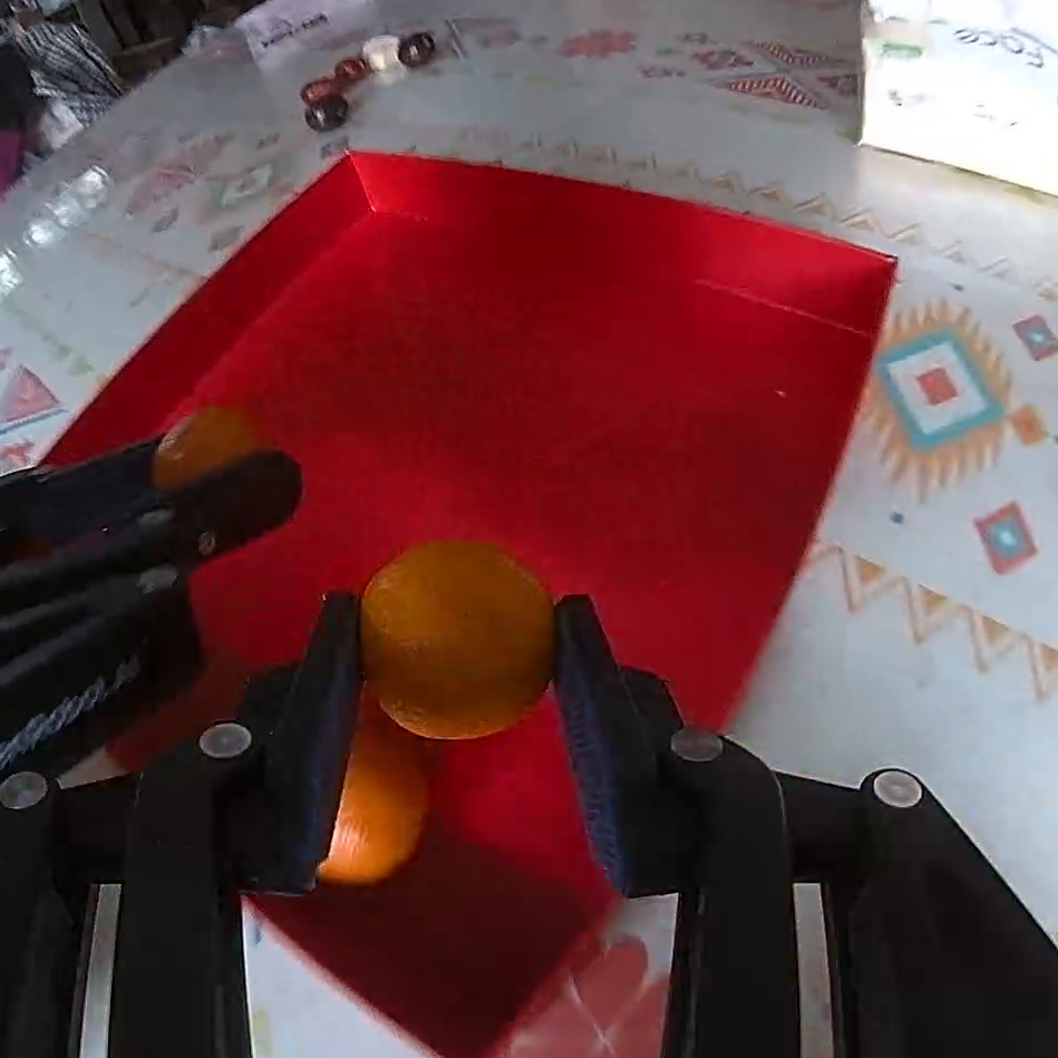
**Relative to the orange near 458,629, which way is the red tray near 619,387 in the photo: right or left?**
right

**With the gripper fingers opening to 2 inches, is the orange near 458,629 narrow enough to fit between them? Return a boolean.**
true

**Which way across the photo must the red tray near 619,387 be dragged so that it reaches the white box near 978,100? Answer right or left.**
right

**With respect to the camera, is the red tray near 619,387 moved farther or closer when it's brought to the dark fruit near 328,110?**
farther

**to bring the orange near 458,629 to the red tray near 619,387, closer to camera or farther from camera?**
farther

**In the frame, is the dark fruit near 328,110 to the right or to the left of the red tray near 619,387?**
left

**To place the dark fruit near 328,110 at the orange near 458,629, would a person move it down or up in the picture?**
down

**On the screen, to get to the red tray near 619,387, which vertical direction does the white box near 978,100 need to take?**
down

